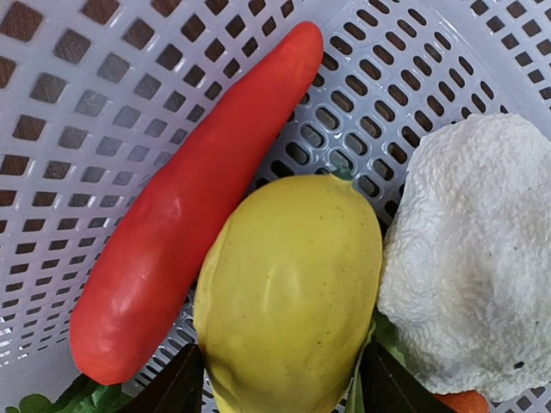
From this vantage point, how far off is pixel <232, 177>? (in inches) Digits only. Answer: 3.8
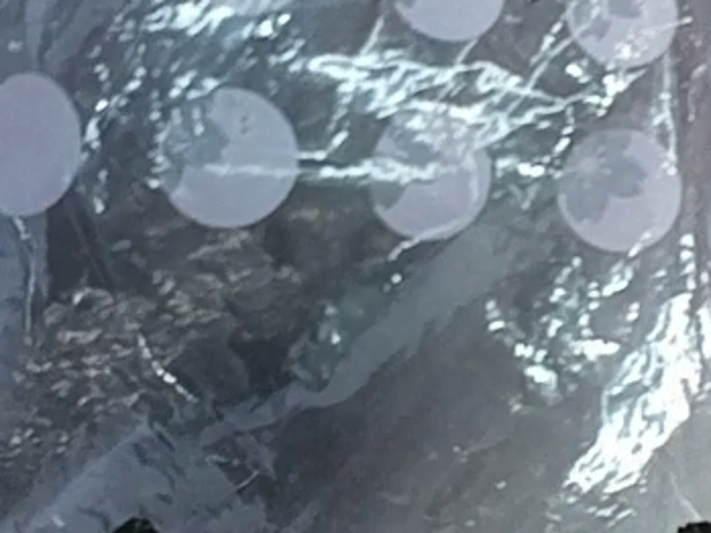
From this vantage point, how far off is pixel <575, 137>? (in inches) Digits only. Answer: 5.3
